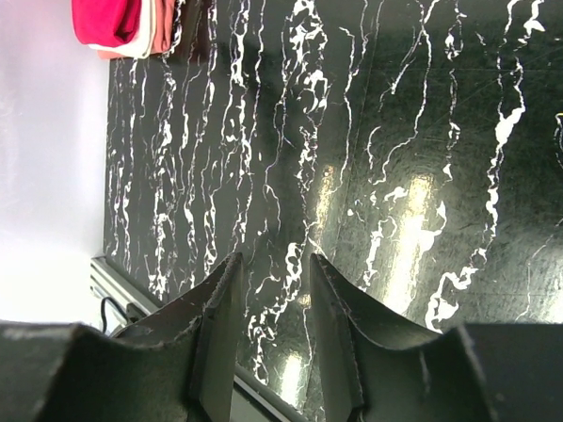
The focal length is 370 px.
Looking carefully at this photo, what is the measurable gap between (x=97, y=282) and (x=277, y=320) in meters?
0.579

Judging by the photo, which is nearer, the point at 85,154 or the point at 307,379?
the point at 307,379

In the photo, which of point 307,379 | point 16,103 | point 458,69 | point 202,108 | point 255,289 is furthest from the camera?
point 16,103

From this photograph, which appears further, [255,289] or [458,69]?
[255,289]

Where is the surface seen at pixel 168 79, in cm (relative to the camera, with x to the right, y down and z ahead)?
(-18.0, -20.9, 58.2)

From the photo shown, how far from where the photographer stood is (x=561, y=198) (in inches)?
10.04

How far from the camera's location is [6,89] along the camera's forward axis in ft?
2.153

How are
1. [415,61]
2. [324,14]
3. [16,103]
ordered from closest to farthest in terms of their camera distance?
[415,61]
[324,14]
[16,103]

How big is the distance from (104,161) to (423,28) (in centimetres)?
67.6

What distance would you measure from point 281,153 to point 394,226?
0.160 m

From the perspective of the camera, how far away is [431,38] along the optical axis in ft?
1.004

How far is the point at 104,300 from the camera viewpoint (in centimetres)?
82.2

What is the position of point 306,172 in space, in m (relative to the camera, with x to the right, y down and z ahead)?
(0.027, -0.042, 0.407)

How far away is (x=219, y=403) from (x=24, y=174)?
800mm

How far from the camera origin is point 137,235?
69.2 cm

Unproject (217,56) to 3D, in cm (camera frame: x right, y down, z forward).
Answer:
(-8.6, -20.8, 49.6)

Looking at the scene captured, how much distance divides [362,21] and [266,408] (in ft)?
1.550

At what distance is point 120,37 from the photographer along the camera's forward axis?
0.541 m

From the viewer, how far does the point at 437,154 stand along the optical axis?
311 mm

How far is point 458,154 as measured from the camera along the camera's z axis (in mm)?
299

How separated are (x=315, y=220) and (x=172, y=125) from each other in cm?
31.3

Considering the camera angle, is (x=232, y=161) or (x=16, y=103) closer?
(x=232, y=161)

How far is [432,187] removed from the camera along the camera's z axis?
0.315m
